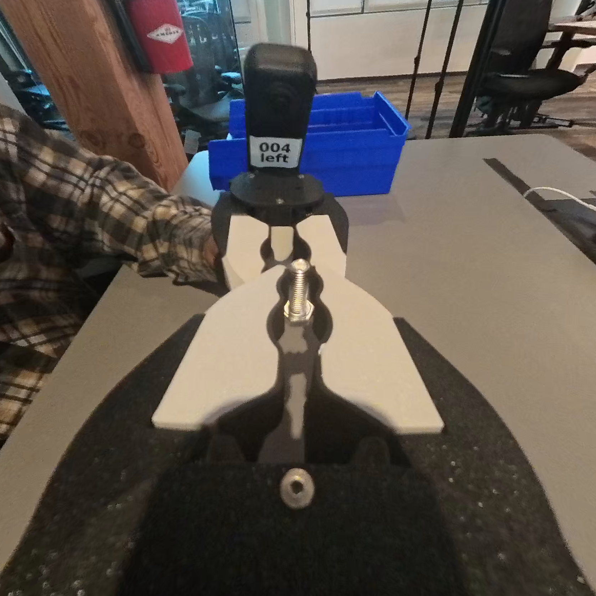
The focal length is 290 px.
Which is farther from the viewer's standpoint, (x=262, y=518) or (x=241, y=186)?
(x=241, y=186)

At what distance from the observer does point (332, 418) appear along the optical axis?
71 mm

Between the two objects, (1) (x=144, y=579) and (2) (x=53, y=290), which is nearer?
(1) (x=144, y=579)

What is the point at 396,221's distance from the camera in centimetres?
41.5

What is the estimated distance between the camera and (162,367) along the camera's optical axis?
76 millimetres

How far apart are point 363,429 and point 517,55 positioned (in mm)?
2946

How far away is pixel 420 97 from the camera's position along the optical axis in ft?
11.50

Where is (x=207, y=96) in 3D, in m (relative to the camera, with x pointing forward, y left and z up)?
(2.204, 0.713, 1.584)

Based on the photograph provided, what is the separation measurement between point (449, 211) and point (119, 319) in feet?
1.51

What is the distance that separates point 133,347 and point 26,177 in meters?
0.23

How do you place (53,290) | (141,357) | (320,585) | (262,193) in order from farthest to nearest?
(53,290) → (141,357) → (262,193) → (320,585)

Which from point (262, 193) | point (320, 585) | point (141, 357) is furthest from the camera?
point (141, 357)

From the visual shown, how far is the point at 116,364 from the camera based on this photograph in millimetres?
280

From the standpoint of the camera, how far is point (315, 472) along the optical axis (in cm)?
5.2

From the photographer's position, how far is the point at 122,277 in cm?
36.5

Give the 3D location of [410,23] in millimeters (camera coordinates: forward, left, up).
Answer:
(3734, -1505, 3695)

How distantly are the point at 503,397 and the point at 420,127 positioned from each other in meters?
3.27

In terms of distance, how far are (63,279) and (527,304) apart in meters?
0.55

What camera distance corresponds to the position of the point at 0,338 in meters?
0.28

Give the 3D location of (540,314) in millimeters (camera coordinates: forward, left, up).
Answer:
(290, -243, -16)

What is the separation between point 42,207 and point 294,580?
1.459 ft

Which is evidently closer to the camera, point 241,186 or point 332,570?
point 332,570

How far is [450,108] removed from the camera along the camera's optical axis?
10.312 ft
